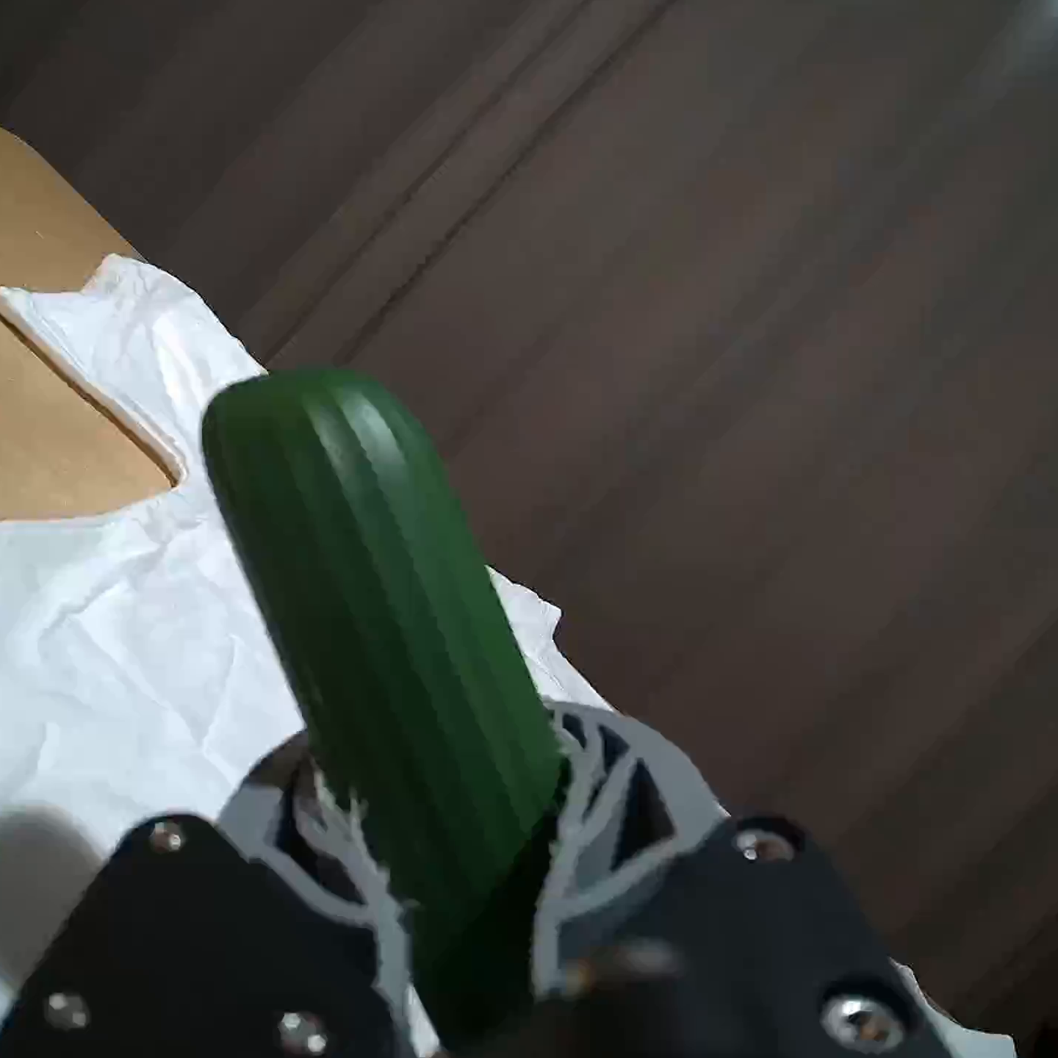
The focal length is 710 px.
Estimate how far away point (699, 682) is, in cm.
105.6
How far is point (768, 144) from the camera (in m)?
0.975
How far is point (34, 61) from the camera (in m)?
1.071
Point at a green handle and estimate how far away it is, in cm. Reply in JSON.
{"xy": [379, 657], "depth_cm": 8.7}
